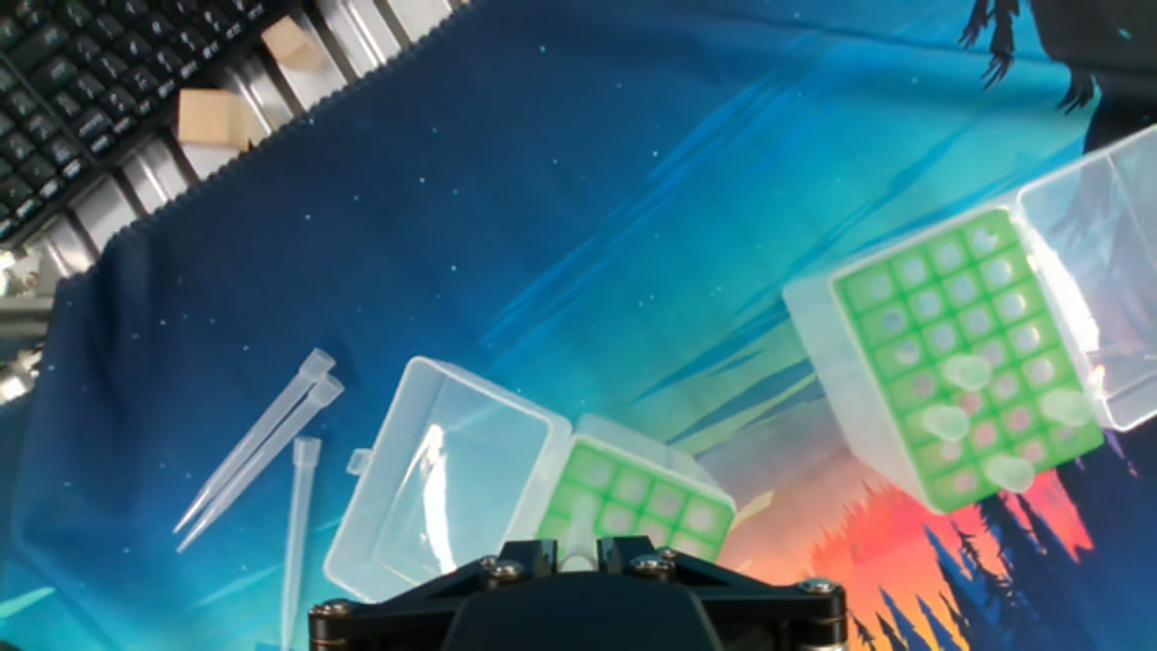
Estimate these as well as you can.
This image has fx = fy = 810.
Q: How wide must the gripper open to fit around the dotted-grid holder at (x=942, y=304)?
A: roughly 8.5 centimeters
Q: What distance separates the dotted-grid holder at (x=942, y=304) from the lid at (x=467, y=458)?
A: roughly 29.4 centimeters
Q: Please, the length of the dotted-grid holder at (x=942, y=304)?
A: roughly 12.1 centimeters
